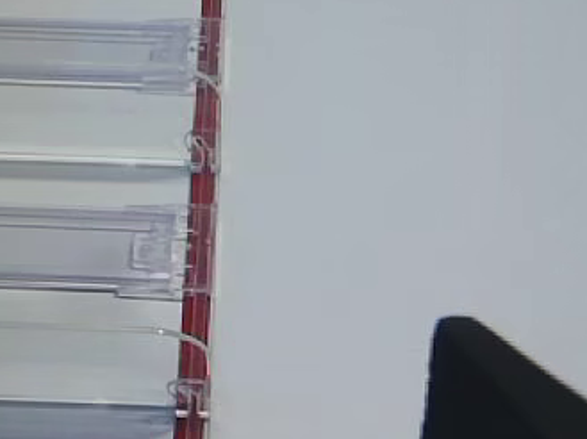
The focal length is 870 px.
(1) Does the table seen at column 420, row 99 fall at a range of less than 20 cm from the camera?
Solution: no
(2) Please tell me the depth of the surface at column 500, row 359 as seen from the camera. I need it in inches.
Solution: 4.2 in
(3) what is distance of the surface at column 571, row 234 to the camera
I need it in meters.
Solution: 0.360 m
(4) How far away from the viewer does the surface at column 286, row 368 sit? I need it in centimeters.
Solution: 31.5 cm
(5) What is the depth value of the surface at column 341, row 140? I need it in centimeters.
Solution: 37.3 cm
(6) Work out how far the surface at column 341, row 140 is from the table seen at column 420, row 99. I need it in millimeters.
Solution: 45 mm
